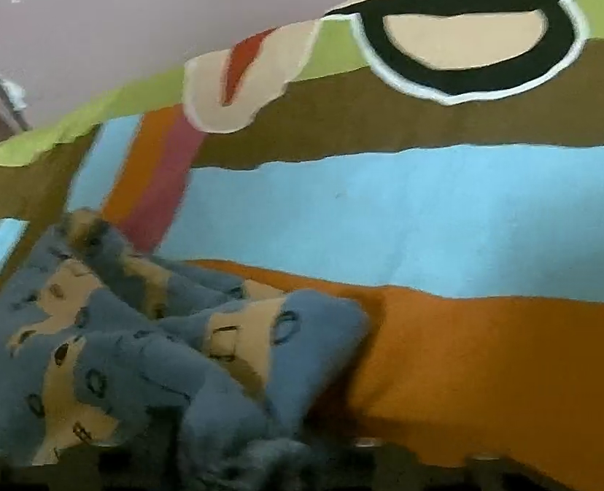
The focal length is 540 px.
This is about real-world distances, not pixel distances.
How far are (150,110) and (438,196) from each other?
0.810 feet

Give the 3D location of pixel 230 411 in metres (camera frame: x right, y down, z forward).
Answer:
(-0.017, 0.041, 0.130)

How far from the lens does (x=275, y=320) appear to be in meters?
0.15

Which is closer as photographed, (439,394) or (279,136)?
(439,394)

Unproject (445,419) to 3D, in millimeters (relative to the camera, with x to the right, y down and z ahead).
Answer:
(40, 46, 138)

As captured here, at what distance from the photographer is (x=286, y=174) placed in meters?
0.24

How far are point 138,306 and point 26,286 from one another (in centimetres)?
6.7

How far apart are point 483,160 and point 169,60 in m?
0.35

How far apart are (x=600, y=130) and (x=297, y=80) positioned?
0.17 m

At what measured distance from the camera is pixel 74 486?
74 millimetres

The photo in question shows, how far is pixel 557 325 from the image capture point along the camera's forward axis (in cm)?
13.8

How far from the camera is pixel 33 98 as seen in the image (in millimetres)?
519

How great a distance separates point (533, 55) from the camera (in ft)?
0.68

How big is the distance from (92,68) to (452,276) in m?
0.43

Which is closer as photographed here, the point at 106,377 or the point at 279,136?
the point at 106,377

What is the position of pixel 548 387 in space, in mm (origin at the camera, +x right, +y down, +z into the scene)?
(65, 35, 129)

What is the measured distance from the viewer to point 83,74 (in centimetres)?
48.4

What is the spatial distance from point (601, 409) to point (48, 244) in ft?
0.84

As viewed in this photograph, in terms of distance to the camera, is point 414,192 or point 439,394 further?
point 414,192

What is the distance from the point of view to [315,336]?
0.485 ft

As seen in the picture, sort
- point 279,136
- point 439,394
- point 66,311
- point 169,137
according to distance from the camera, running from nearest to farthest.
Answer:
point 439,394 < point 66,311 < point 279,136 < point 169,137

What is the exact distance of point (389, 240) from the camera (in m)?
0.19

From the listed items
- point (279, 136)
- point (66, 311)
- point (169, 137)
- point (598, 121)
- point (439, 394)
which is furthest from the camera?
point (169, 137)
